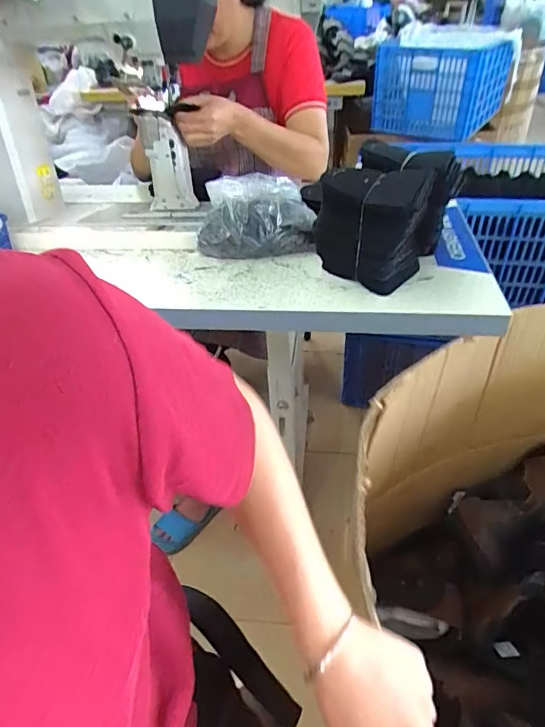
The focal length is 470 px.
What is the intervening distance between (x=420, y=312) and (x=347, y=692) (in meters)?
0.49

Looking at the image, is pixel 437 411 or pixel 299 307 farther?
pixel 437 411

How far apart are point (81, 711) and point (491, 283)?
71.8 cm

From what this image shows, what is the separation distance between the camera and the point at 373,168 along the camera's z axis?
714 mm

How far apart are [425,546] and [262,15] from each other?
1148 millimetres

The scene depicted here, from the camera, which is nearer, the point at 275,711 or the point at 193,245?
the point at 275,711

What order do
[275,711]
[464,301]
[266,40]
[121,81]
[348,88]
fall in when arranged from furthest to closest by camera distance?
[348,88] > [266,40] > [121,81] > [464,301] > [275,711]

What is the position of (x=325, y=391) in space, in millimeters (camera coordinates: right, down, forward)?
(227, 120, 2017)

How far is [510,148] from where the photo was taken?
1.36 metres

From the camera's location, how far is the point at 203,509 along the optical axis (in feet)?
4.37

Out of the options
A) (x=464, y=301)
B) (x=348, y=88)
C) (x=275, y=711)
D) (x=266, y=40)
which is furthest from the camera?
(x=348, y=88)

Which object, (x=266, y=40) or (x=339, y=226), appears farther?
(x=266, y=40)

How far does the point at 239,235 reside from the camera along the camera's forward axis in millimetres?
773

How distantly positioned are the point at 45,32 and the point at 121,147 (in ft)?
2.85

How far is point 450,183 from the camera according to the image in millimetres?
755

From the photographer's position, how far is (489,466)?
1016 millimetres

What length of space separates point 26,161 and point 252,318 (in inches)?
21.34

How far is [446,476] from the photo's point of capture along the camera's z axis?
1.00 m

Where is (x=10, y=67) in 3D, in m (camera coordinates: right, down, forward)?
(-0.439, -0.495, 0.788)

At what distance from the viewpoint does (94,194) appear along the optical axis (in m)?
1.07

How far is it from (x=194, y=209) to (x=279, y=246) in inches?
8.31

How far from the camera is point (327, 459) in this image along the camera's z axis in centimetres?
148.9

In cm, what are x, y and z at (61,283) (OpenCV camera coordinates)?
(-9.0, -3.4, 20.1)
